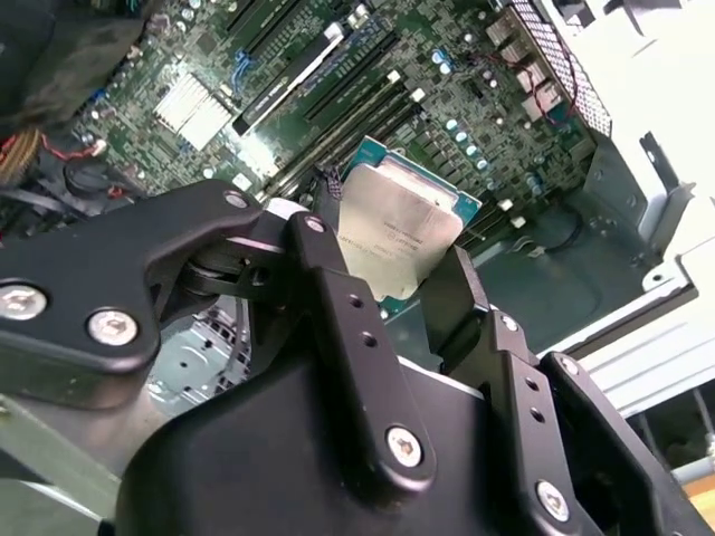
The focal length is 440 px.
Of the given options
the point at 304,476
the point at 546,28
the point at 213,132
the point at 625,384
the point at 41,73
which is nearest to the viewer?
the point at 304,476

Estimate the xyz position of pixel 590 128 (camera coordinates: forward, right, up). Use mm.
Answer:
(307, 164, 95)

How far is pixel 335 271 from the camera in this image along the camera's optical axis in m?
0.096

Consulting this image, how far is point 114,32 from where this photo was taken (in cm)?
26.5

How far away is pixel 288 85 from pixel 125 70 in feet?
0.498

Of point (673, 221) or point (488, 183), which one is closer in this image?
point (673, 221)

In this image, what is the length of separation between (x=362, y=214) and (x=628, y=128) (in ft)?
0.487

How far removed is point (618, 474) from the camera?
91 mm

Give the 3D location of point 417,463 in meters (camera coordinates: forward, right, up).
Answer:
(0.063, 0.009, -0.029)

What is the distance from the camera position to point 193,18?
12.26 inches

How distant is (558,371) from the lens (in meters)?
0.114

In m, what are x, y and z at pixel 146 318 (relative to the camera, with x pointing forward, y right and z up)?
(0.067, -0.032, -0.008)

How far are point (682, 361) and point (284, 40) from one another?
1.088 ft

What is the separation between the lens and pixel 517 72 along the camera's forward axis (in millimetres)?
303

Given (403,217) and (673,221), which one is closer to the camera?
(403,217)

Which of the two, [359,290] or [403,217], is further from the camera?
[403,217]

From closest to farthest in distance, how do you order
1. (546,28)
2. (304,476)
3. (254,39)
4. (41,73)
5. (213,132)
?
(304,476) < (546,28) < (41,73) < (254,39) < (213,132)

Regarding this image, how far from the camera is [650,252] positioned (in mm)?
242

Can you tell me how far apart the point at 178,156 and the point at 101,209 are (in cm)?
8.2

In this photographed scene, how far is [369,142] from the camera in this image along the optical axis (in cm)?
14.1

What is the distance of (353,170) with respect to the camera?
14.1 centimetres

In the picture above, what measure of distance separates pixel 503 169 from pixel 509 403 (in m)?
0.305

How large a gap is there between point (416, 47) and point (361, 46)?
39 millimetres
